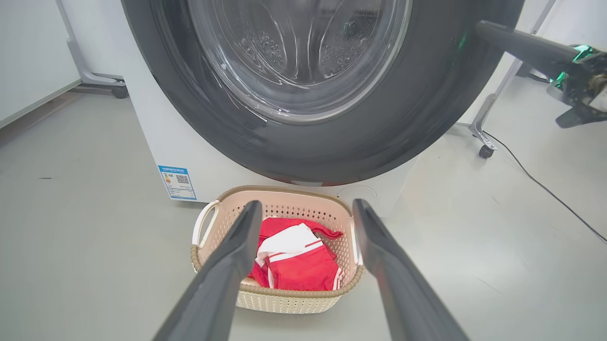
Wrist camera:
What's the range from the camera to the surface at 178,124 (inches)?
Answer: 15.8 in
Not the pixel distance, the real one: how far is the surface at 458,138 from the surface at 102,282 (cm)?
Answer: 128.6 cm
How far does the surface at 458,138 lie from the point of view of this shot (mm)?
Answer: 1037 mm
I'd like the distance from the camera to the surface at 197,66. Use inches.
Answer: 12.4 in
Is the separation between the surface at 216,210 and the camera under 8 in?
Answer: no
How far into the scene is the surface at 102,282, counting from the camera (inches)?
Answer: 14.9 in
